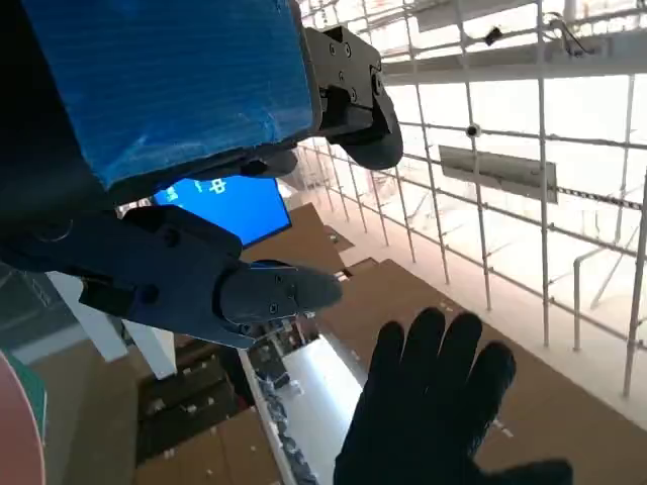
1. Give the depth of point (271,214) relative to the camera.
111.4 centimeters.
2. Any idea how far point (251,184) is from point (100,321)?
51.3 centimeters.
3. What is the distance between the camera and point (35,302)?
114.9 centimeters.
4. How far back from the lens is point (222,207)?
107.4 centimeters.
5. Judge whether point (200,200) lies more than 200 centimeters away from the camera. (Y/N)
N.
